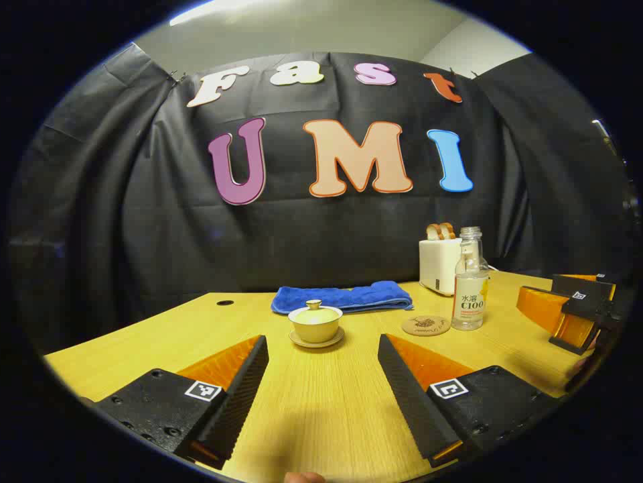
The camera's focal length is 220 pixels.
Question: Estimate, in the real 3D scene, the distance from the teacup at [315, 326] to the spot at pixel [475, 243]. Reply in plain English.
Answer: It comes to 0.283 m.

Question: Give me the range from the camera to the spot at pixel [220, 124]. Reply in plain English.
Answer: It's 0.638 m away.

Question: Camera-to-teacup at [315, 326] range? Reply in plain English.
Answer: The camera is 0.280 m from the teacup at [315, 326].

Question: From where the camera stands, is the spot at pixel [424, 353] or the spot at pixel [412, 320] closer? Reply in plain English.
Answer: The spot at pixel [424, 353] is closest.

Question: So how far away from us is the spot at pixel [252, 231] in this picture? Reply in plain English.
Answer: It's about 0.686 m away.

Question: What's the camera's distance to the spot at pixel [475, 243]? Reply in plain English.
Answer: It's about 0.274 m away.

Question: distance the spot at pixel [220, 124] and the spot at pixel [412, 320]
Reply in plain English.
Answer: Just about 0.923 m.

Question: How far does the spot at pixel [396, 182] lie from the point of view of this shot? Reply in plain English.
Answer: That's 0.626 m.

